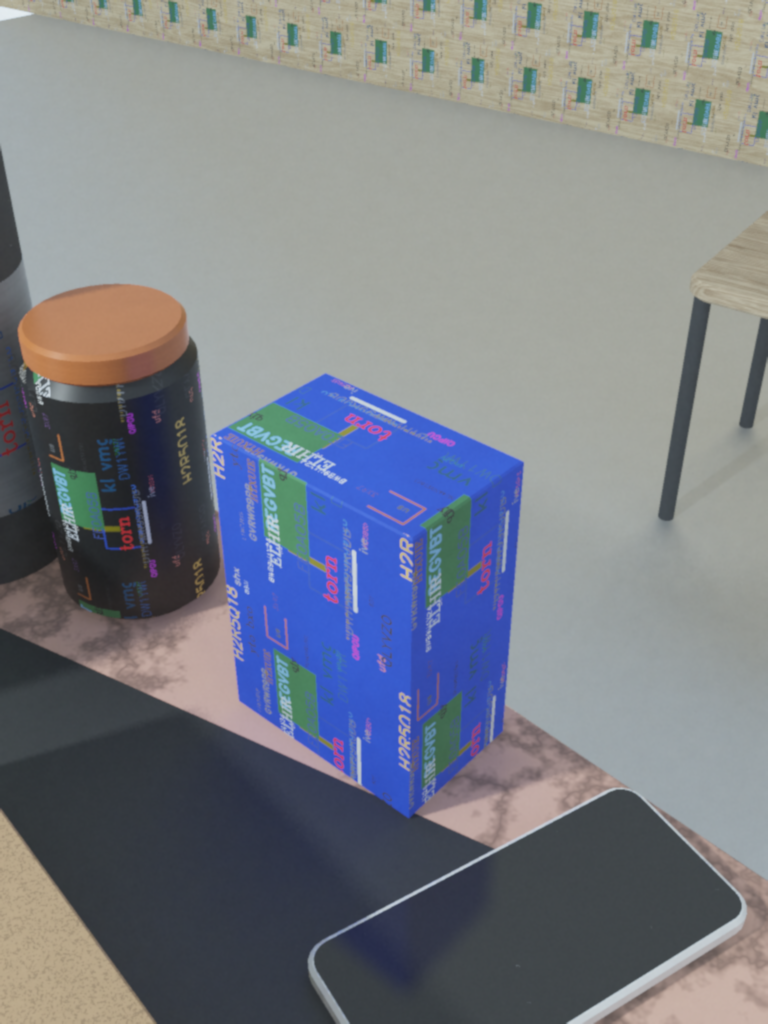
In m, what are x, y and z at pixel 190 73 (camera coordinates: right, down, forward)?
(-0.716, -1.624, 4.362)

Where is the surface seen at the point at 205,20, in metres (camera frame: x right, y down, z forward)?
(-0.690, -1.900, 4.553)

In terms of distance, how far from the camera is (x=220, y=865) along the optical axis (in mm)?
457

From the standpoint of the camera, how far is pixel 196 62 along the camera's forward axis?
14.695 ft

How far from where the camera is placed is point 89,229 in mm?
3183

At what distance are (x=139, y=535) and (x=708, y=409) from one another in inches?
80.42

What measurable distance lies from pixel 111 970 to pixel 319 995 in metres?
0.110

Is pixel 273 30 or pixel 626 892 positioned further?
pixel 273 30

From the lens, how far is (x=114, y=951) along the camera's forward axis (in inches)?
16.82

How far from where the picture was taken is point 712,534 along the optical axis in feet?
6.801

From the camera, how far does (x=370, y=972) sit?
1.348 ft

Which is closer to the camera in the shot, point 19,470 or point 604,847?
point 604,847

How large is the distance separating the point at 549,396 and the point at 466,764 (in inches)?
79.40

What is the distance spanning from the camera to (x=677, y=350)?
2.619 metres

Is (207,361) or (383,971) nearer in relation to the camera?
(383,971)

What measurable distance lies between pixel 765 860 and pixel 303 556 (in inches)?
49.95

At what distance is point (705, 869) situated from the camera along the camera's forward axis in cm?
44.5
